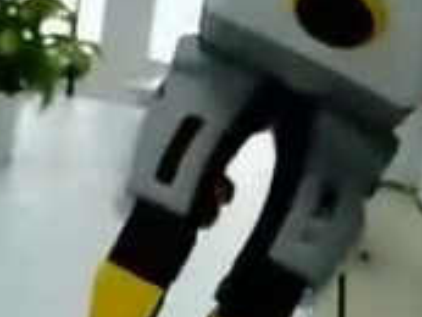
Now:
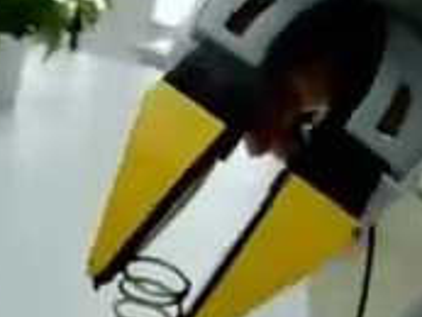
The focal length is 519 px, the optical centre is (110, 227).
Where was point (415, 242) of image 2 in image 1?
out of view
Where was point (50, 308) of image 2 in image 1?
out of view
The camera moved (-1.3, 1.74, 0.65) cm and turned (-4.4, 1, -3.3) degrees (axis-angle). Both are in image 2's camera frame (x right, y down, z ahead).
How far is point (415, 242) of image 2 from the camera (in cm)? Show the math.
Same point in image 1: out of view, so can't triangulate
Depth ≈ 301.0 cm
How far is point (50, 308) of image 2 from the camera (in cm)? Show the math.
Same point in image 1: out of view, so can't triangulate
Depth ≈ 33.9 cm
